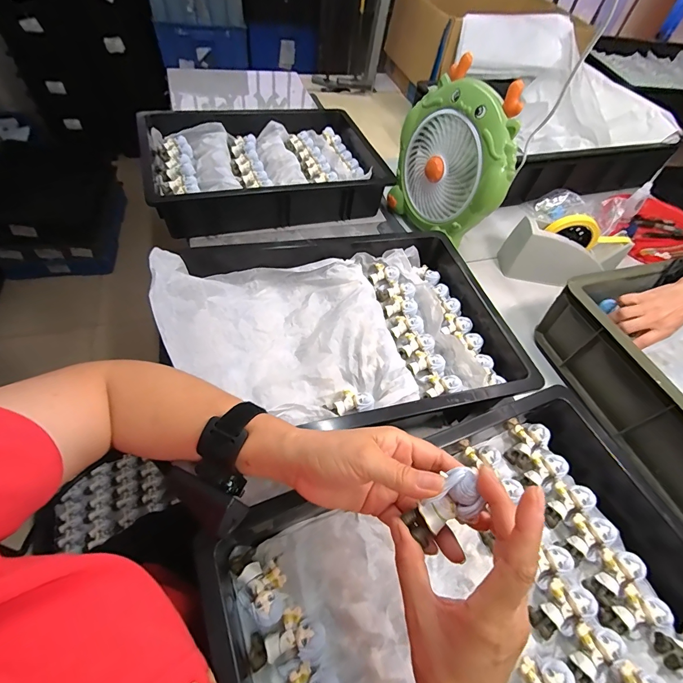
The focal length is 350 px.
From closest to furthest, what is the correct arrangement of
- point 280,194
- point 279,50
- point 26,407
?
point 26,407 → point 280,194 → point 279,50

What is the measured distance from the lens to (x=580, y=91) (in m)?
0.89

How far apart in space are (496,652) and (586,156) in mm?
924

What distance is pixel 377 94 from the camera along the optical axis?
116.4 cm

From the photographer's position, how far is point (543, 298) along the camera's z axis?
0.64 meters

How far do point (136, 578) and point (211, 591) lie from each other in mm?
64

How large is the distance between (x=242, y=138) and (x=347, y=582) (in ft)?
2.84

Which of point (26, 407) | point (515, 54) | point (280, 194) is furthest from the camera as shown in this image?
point (515, 54)

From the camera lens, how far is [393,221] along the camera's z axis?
753 millimetres

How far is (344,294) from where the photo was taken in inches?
20.62

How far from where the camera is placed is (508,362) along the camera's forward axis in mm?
491

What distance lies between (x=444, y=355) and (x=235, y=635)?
1.258 ft

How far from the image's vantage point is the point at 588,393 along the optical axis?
0.53 meters

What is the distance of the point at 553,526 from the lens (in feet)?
1.28

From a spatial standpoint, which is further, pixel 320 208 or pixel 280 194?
pixel 320 208

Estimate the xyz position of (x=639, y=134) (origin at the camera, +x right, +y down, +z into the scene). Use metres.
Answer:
(0.746, -0.518, 0.884)

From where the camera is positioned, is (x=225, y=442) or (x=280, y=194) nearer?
(x=225, y=442)

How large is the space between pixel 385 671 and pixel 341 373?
0.29 metres

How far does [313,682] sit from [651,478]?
1.531 feet

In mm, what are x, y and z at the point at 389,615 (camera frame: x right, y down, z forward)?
(45, 253, 327)

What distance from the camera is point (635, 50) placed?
3.931 ft

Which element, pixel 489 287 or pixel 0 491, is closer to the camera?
pixel 0 491

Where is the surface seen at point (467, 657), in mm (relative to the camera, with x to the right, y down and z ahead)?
(71, 179, 200)
